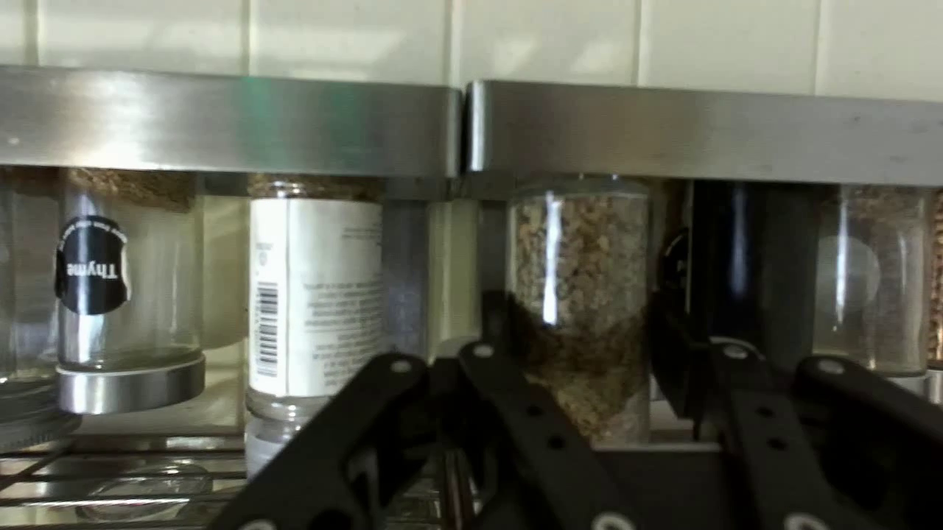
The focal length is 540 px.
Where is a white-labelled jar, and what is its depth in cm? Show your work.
Position in the image: (317, 294)
Opposite edges: (248, 325), (383, 328)
Size in pixels = sqrt((383 - 248)**2 + (328 - 325)**2) = 135 px
Real size ~ 4.0 cm
Distance from the camera = focal length * real size / size in pixels = 540 * 4.0 / 135 = 16.0 cm
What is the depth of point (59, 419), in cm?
19.0
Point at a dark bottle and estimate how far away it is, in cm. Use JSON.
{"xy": [752, 249], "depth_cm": 18.3}
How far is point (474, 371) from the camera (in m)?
0.118
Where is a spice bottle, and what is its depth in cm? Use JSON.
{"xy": [579, 249], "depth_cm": 14.0}
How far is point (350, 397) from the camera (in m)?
0.107
